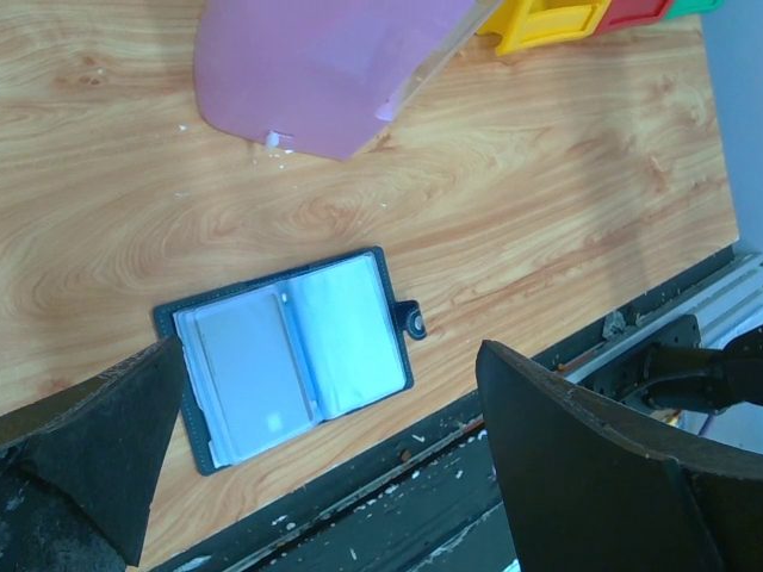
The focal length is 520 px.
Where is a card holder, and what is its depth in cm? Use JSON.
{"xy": [292, 334], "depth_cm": 32.5}
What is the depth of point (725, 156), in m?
0.656
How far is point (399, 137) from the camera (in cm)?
38.2
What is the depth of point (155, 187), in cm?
29.4
